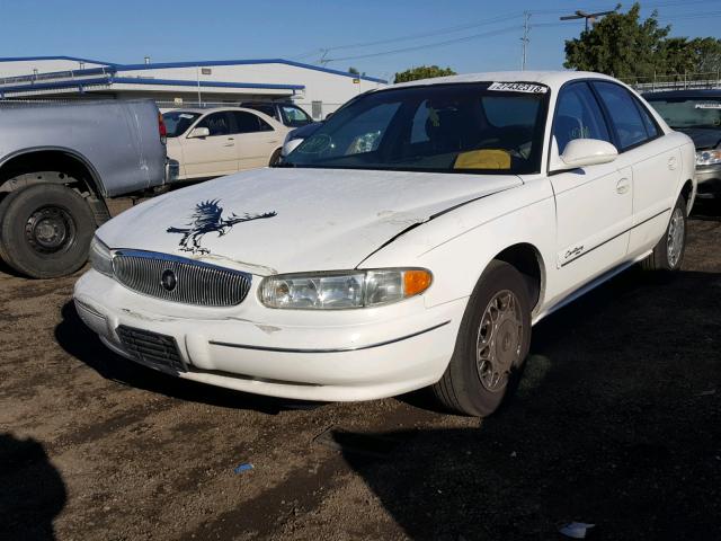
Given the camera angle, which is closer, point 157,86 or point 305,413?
point 305,413

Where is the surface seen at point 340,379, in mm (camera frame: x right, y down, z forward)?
(-76, 417, 2787)

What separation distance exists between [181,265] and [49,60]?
4497cm

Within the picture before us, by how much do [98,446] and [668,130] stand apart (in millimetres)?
4526

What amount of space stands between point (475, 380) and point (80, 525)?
1.69m

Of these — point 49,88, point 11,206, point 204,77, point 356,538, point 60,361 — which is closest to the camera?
point 356,538

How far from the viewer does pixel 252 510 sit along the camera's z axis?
2703 millimetres

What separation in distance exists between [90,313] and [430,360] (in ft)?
5.44

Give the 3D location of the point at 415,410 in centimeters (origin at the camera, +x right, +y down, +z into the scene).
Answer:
(26, 67, 348)

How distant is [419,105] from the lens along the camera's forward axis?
445 centimetres

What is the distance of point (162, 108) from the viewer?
23812mm

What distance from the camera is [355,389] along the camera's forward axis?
9.37ft

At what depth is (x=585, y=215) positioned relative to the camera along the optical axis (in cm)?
393

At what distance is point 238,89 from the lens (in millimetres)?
34938

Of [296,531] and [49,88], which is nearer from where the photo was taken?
[296,531]

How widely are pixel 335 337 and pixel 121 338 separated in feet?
3.61

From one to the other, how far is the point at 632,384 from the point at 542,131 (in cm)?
140

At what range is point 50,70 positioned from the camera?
42.2 meters

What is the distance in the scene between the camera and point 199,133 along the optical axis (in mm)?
12266

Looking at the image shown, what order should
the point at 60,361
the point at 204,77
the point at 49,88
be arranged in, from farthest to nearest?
1. the point at 204,77
2. the point at 49,88
3. the point at 60,361

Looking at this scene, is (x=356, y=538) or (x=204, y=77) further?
(x=204, y=77)

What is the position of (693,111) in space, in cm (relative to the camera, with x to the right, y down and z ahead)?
(414, -198, 905)

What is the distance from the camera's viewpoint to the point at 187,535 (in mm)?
2557
